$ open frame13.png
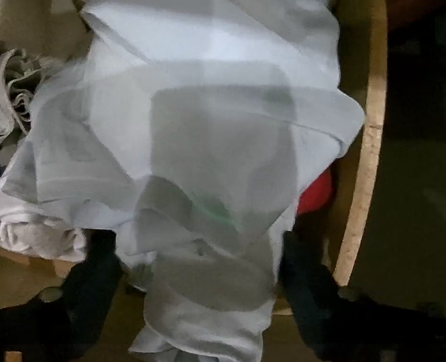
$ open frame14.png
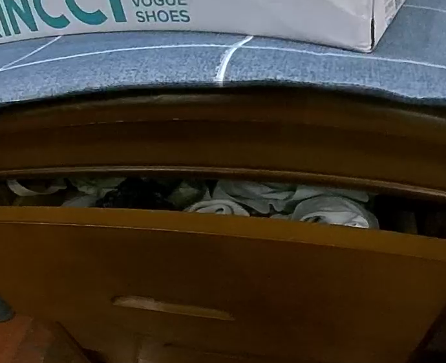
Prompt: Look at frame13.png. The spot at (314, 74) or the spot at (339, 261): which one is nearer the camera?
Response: The spot at (314, 74) is closest.

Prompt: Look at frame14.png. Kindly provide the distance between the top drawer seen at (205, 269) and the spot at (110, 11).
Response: Just about 163 millimeters.

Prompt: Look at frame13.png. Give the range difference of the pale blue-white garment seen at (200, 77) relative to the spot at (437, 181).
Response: -103 millimeters.

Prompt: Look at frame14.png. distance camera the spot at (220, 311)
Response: The depth is 277 millimeters.

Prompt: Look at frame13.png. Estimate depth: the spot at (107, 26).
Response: Approximately 86 millimeters.

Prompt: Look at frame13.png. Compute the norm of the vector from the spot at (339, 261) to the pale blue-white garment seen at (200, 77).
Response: They're about 107 millimeters apart.

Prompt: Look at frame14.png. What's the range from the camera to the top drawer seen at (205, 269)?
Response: It's about 242 millimeters away.

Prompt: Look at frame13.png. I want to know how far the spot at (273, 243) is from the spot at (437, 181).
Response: Just about 194 millimeters.

